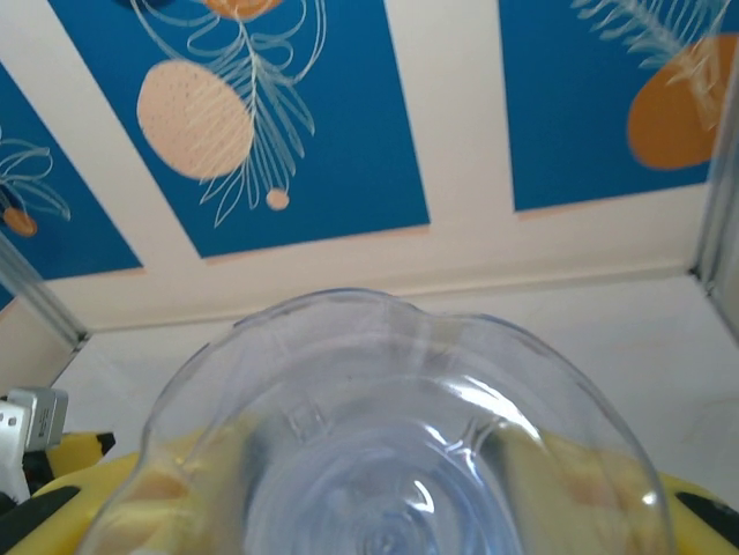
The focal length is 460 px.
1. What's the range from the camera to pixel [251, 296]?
0.856 m
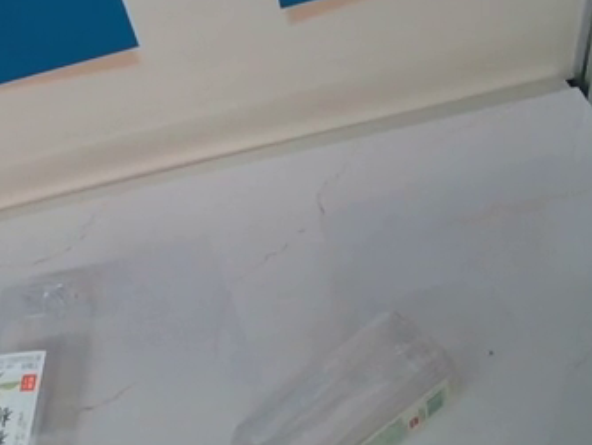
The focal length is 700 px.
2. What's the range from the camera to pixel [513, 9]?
0.636 m
